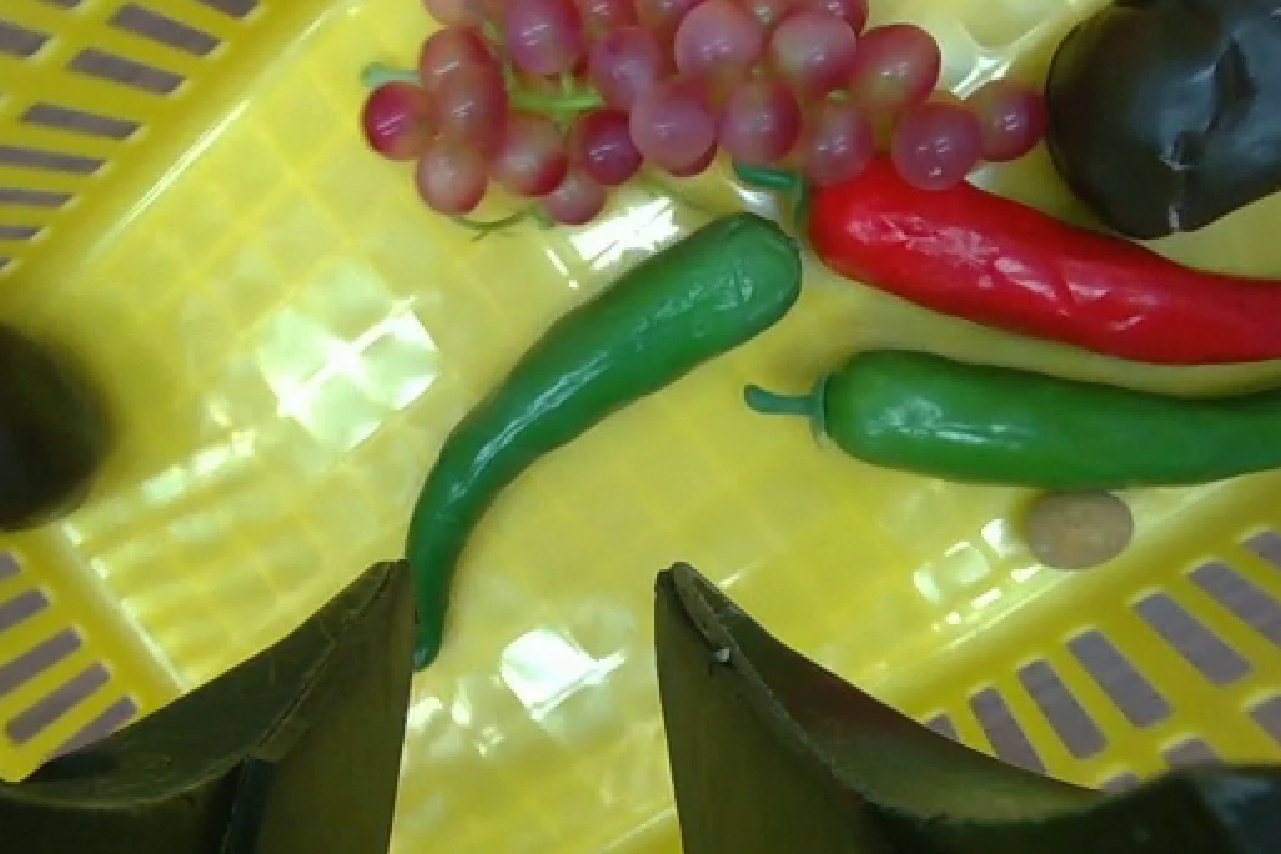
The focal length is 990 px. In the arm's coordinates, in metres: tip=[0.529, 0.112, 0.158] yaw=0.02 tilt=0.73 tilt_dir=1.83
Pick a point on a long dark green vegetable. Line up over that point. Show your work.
Long dark green vegetable: pixel (927, 413)
Where the gripper would land: (632, 450)
Gap right in the picture ≈ 0.073 m
Gap up in the picture ≈ 0.016 m
Picture right, in the arm's axes = (cos(yaw), sin(yaw)) = (cos(0.02), sin(0.02)) = (1.000, 0.020)
Picture up, in the arm's axes = (-sin(yaw), cos(yaw)) = (-0.020, 1.000)
Move = gap right · picture right + gap up · picture up = 0.073 · (1.000, 0.020) + 0.016 · (-0.020, 1.000) = (0.073, 0.017) m
New position = tip + move = (0.529, 0.112) + (0.073, 0.017) = (0.602, 0.129) m
Distance to move = √(0.073² + 0.017²) = 0.075 m
Lined up already (within 0.02 m)? 0.075 ≥ 0.02, so no
